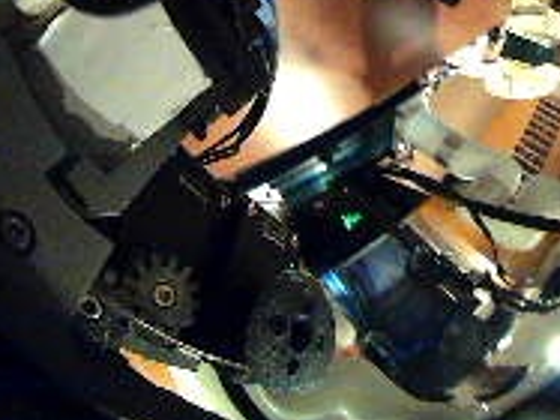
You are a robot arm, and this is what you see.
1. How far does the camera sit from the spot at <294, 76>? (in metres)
Around 0.24m.
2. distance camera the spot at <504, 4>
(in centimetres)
Around 29cm.
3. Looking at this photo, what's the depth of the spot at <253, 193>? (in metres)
Around 0.47m.
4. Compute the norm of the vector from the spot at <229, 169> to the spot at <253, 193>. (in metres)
Around 0.15m.
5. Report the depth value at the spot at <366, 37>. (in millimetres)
Around 226mm.
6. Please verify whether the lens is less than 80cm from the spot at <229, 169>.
Yes.
